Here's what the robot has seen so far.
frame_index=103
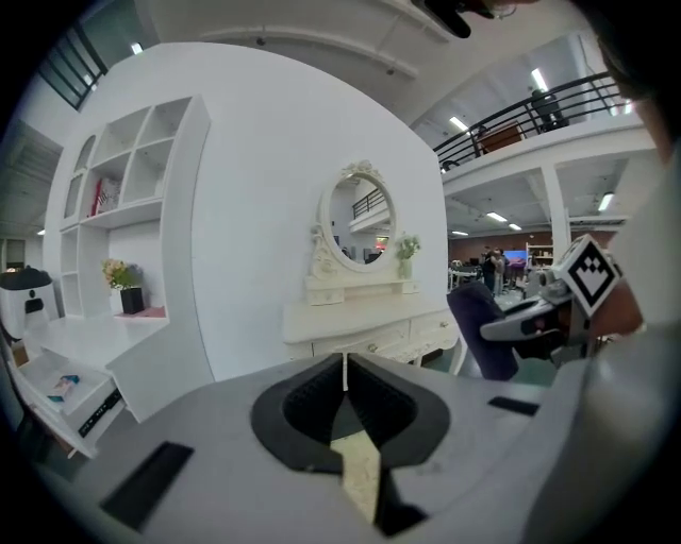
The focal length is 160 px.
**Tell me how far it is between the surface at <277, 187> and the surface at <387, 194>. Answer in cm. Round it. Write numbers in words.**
seventy-one centimetres

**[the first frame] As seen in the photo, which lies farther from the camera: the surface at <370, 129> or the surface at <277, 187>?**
the surface at <370, 129>

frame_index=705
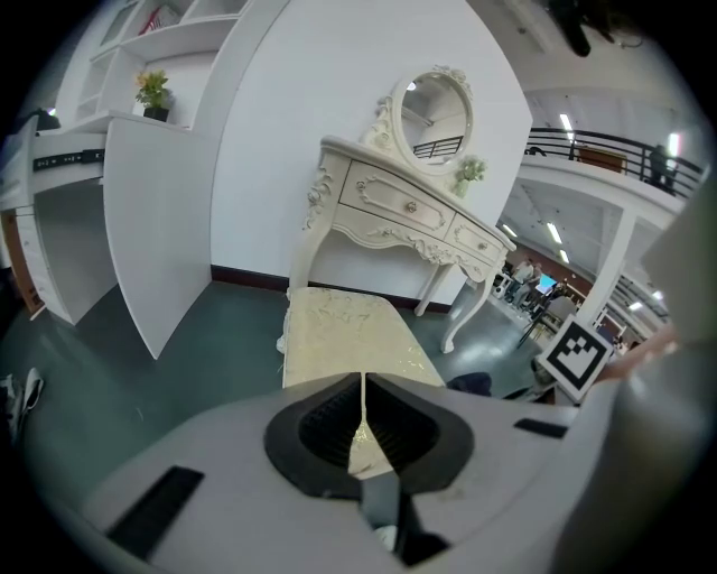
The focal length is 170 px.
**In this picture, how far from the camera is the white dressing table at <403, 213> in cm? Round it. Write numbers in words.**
forty-eight centimetres

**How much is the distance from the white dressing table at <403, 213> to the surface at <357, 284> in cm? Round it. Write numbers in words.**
seventy centimetres

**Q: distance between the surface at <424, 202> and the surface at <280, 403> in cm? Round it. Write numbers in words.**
fifty-eight centimetres

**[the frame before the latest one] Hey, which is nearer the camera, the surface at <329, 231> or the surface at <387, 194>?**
the surface at <329, 231>

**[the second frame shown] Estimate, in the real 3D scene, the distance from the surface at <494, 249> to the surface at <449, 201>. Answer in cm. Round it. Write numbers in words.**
thirty-eight centimetres

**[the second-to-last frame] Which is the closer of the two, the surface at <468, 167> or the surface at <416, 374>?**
the surface at <416, 374>

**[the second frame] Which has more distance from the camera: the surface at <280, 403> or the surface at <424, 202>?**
the surface at <424, 202>

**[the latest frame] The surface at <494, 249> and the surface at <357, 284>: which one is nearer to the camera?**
the surface at <494, 249>

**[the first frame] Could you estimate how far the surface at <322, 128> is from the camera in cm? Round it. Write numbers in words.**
eighty-five centimetres

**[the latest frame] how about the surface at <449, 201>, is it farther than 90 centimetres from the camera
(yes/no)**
no

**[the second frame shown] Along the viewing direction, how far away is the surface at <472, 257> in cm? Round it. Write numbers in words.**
sixty-five centimetres

